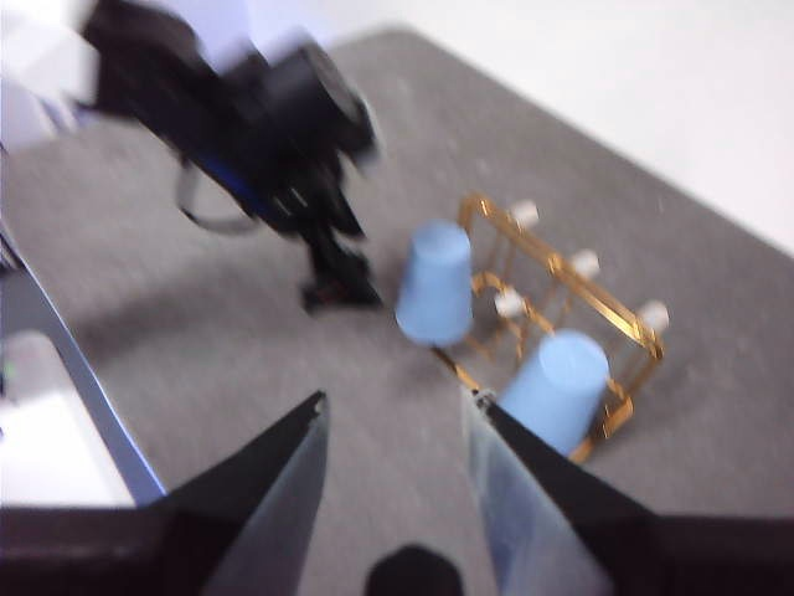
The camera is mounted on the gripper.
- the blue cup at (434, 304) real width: 6.3 cm
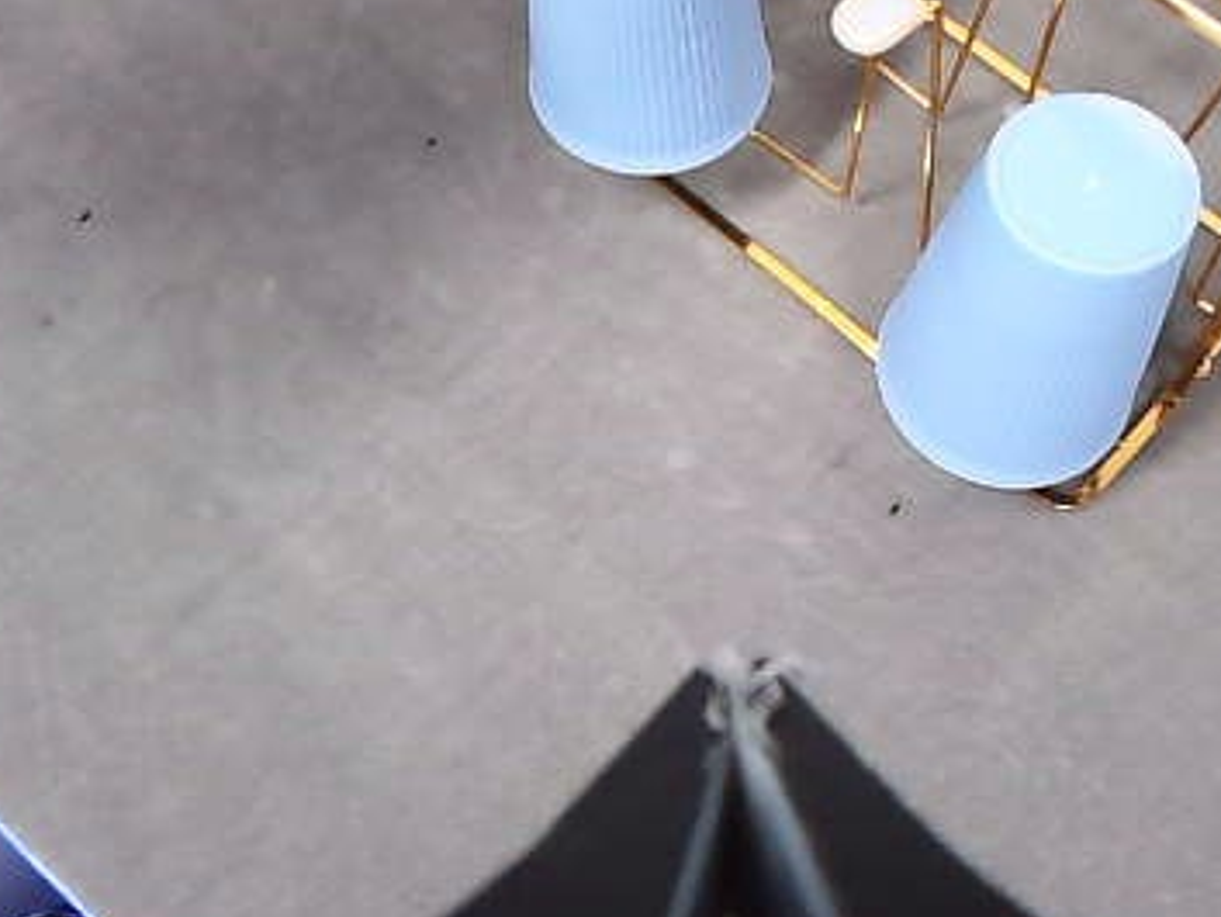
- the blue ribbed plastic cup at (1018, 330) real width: 6.7 cm
